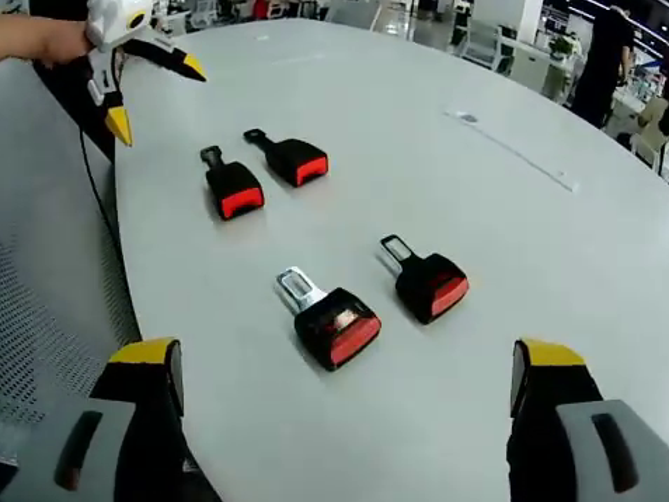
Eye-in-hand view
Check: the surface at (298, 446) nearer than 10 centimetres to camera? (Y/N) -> N
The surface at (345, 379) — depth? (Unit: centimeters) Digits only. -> 20.1
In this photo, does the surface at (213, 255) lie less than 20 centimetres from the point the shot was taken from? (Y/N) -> N
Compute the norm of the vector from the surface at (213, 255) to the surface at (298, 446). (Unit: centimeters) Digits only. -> 18.9
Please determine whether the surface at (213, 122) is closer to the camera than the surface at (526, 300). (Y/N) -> N
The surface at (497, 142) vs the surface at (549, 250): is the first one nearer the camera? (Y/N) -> N
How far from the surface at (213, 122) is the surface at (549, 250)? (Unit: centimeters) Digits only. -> 55.2
